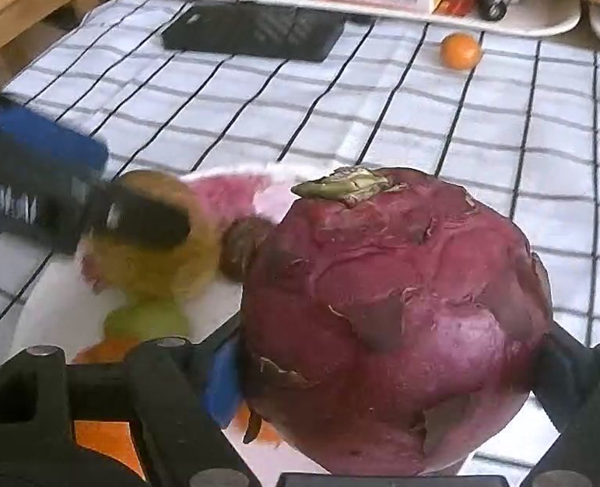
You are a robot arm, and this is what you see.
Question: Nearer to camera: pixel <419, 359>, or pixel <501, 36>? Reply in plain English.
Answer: Pixel <419, 359> is nearer.

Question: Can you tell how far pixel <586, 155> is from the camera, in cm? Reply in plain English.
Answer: The camera is 32.4 centimeters from pixel <586, 155>.

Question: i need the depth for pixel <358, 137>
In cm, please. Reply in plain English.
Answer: The camera is 35.7 centimeters from pixel <358, 137>.

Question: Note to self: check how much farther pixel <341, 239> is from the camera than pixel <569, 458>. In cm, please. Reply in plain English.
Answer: Roughly 4.7 centimeters farther from the camera.

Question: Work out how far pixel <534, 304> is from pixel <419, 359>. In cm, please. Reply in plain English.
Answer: roughly 2.8 centimeters

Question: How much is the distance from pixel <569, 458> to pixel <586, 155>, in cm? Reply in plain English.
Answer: That's roughly 31.0 centimeters.

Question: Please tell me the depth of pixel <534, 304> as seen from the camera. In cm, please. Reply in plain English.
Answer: That's 10.5 centimeters.

